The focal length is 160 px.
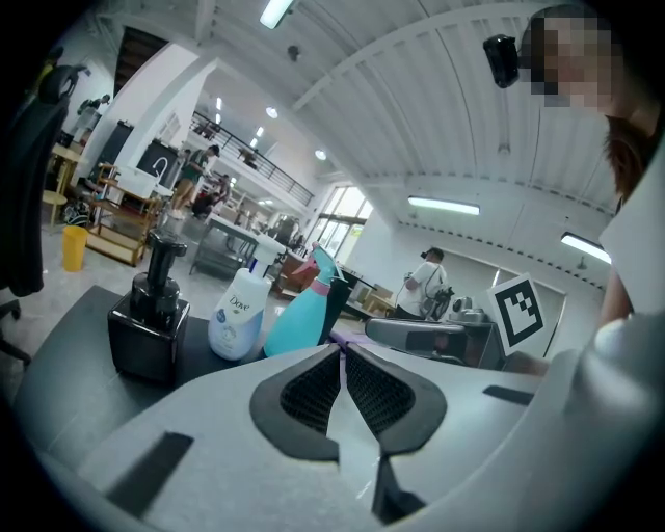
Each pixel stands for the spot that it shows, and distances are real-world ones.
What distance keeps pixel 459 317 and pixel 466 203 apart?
2.589 m

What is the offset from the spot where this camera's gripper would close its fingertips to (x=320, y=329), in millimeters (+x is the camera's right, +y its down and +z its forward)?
(-37, 56, 146)

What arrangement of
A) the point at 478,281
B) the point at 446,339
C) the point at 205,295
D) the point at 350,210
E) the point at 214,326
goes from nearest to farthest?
1. the point at 446,339
2. the point at 214,326
3. the point at 205,295
4. the point at 478,281
5. the point at 350,210

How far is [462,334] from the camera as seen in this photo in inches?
4.53

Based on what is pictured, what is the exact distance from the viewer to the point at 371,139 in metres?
2.053

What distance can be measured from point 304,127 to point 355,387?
303.2cm

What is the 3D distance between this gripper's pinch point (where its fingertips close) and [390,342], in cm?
5.3

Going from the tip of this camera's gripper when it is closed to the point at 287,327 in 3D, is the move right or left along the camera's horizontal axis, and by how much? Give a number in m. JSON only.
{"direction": "left", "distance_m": 0.085}

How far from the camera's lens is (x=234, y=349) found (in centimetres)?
16.6

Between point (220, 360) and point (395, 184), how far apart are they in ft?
10.144

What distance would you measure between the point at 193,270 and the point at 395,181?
345.1cm

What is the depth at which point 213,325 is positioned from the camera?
163 mm

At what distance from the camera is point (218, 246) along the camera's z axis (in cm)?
204.2

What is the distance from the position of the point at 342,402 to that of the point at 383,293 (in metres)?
3.900

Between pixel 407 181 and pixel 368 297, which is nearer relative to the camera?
pixel 407 181

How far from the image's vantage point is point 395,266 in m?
4.072

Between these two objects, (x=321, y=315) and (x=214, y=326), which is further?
(x=321, y=315)

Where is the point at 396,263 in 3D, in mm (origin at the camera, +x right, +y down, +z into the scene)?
(1581, -59, 4074)

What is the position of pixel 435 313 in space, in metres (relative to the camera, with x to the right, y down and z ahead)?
(1.069, 0.520, 1.512)

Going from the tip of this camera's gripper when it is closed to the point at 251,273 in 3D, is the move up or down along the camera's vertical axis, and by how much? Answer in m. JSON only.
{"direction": "up", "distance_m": 0.043}

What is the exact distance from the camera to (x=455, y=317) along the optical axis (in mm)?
153

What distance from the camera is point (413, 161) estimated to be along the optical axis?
2.067m

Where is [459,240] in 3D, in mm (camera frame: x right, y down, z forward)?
(2938, -604, 3206)

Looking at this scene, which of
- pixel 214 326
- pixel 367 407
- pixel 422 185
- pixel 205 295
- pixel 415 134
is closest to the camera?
pixel 367 407

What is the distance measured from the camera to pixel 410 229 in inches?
159.98

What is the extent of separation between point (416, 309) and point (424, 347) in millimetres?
1700

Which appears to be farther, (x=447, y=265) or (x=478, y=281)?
(x=447, y=265)
